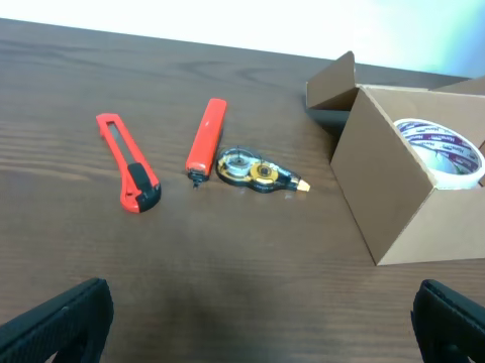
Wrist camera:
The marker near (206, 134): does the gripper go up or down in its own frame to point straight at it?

down

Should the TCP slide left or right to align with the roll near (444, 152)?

right

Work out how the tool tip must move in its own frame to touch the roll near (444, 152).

17.6 centimetres right, 4.0 centimetres down, 22.4 centimetres forward

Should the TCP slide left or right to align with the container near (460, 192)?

right

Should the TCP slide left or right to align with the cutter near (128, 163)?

left

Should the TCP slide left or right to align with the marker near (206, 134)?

left

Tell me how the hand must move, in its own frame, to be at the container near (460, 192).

13.7 centimetres right, 3.2 centimetres down, 12.7 centimetres forward

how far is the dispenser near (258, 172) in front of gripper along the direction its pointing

about 22.7 centimetres

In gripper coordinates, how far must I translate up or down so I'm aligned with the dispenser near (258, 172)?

6.3 centimetres down

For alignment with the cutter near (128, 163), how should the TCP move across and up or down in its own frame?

12.4 centimetres left, 4.8 centimetres down

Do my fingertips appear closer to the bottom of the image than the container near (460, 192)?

yes

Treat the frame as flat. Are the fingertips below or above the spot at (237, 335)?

above

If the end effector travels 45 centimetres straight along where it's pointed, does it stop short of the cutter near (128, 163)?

no

